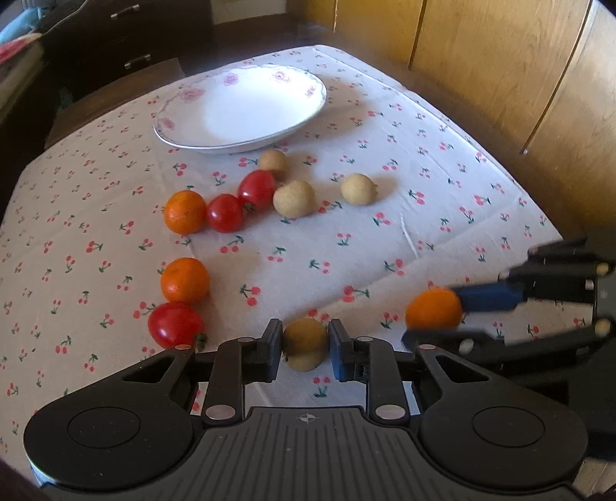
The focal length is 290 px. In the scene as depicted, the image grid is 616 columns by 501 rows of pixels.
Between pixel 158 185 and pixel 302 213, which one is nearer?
pixel 302 213

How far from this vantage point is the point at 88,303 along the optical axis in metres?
0.178

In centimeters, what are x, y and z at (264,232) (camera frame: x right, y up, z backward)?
(-3.2, 2.1, -21.6)

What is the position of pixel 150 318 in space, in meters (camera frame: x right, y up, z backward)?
(-0.094, -0.035, -0.153)

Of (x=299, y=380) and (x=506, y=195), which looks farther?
(x=506, y=195)

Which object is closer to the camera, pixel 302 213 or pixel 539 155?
pixel 302 213

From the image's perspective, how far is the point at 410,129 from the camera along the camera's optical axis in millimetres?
288

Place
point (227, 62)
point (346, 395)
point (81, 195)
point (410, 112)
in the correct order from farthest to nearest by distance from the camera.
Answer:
point (227, 62)
point (410, 112)
point (81, 195)
point (346, 395)

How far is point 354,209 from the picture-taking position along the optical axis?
22.9cm

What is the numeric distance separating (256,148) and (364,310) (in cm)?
17.3

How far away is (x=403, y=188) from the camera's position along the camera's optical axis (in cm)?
24.2

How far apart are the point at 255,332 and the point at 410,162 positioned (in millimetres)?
213

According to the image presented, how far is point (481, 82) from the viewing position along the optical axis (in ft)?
1.709

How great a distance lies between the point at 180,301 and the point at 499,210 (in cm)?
28.0

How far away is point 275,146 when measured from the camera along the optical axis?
10.43 inches

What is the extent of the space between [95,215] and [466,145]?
0.401 metres

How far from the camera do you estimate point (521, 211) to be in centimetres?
22.9

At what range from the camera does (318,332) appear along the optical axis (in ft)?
0.480

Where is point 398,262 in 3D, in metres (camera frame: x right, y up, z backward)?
(0.066, -0.001, -0.203)

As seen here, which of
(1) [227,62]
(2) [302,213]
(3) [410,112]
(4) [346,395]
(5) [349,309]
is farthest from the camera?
(1) [227,62]

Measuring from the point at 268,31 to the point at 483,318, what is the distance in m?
1.542

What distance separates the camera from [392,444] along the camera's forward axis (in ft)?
0.162

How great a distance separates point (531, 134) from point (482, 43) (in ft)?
0.822
